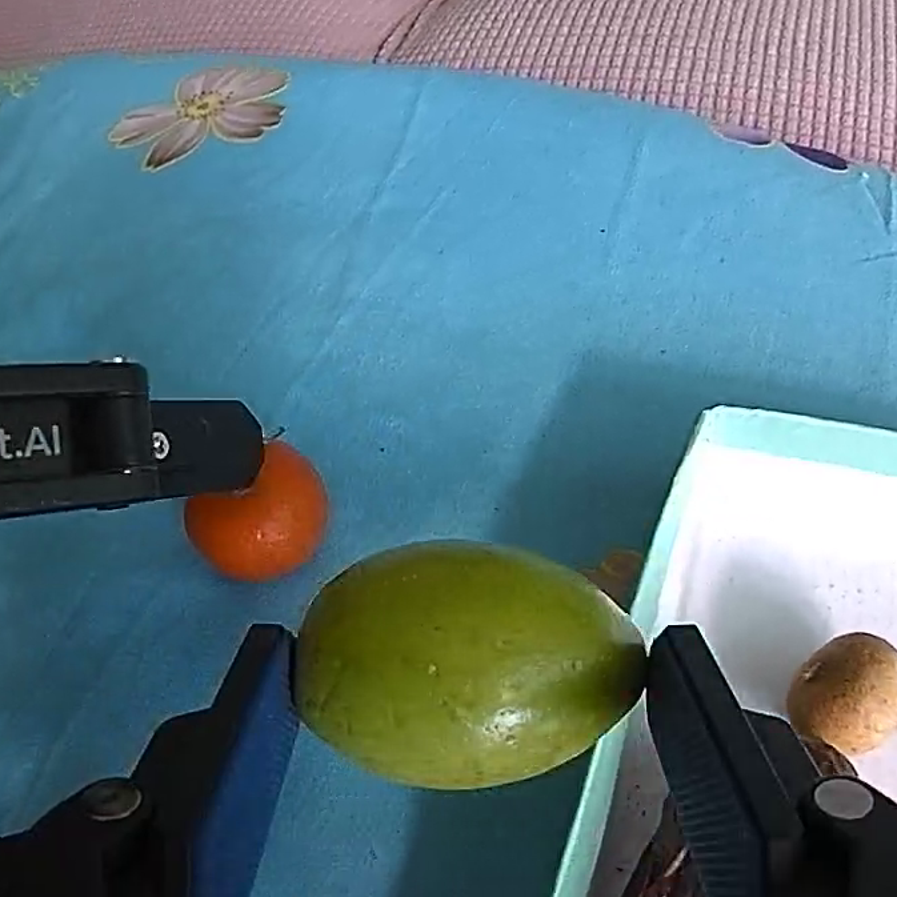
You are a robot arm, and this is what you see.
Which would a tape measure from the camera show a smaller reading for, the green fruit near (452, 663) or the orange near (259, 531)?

The green fruit.

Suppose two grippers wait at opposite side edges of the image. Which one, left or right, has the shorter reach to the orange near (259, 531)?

Left.

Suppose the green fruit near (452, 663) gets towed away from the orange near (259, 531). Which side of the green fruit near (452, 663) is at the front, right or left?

Right.

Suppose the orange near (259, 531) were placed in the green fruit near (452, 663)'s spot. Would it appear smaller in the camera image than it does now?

No.

